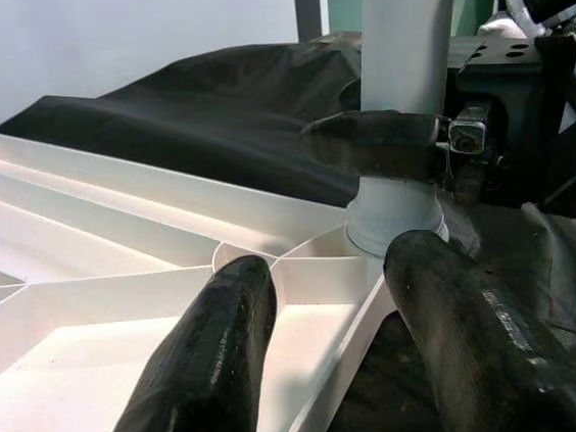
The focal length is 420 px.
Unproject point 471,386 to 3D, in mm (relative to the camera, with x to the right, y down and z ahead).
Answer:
(28, 26, 63)

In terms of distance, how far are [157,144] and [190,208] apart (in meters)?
0.120

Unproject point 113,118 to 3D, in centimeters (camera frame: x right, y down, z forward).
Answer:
(-18.4, -10.3, 44.1)

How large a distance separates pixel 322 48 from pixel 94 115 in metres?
0.294

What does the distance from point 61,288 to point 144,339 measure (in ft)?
0.167

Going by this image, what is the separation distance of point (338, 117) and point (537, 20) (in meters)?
0.077

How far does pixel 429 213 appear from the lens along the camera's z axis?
0.200m

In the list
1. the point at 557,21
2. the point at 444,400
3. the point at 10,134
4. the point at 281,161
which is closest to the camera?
the point at 444,400

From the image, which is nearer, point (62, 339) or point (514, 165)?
point (514, 165)

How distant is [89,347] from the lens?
0.205 meters

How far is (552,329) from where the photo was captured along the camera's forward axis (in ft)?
0.658

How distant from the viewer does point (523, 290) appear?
0.221m

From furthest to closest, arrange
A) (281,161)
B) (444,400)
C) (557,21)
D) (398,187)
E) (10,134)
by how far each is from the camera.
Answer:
1. (10,134)
2. (281,161)
3. (398,187)
4. (557,21)
5. (444,400)

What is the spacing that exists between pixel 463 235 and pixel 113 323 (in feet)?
0.680

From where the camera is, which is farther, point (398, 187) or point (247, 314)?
point (398, 187)

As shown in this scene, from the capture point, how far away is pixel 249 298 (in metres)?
0.078

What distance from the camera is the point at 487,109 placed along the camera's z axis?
14.5cm

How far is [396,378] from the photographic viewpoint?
0.188 metres

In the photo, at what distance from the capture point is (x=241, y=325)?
0.229ft

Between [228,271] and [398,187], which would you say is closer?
[228,271]

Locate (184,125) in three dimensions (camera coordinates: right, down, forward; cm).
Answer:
(-10.2, -9.0, 41.2)

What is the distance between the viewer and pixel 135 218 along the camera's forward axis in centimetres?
26.3

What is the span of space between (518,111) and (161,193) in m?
0.239
